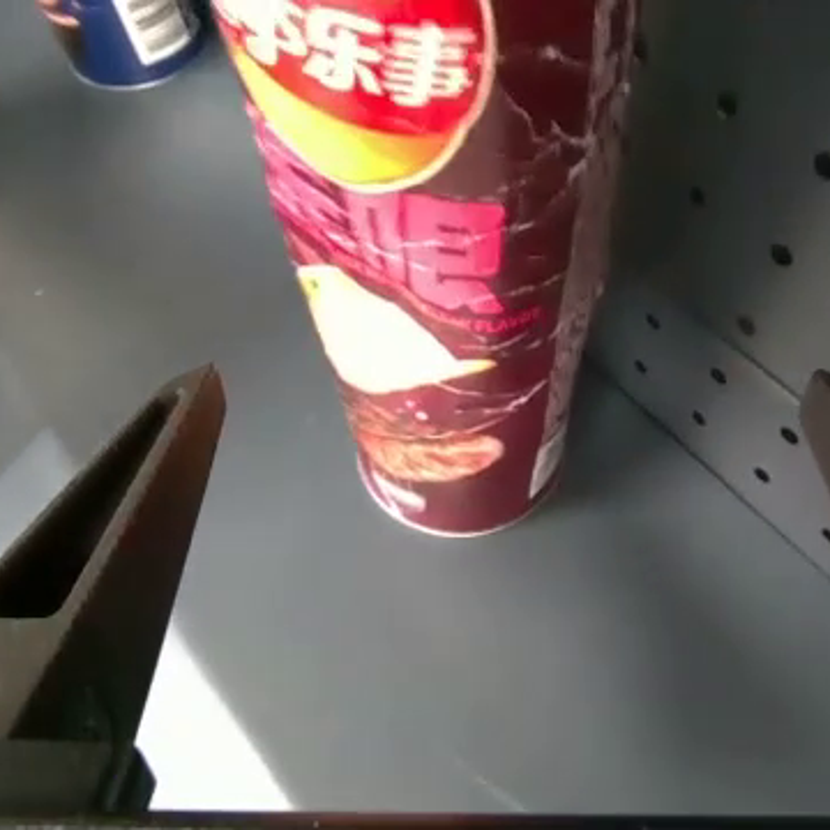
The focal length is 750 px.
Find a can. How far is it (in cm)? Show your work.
Location: (127, 38)
Edges: (61, 44), (199, 44)
Size in the image = 199 - 61 = 138 px
Actual size ≈ 5.9 cm
Distance from the camera = focal length × actual size / size in the image = 750 × 5.9 / 138 = 32.1 cm
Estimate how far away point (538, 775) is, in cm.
20.9
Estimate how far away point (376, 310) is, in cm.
14.7
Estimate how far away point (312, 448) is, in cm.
25.6
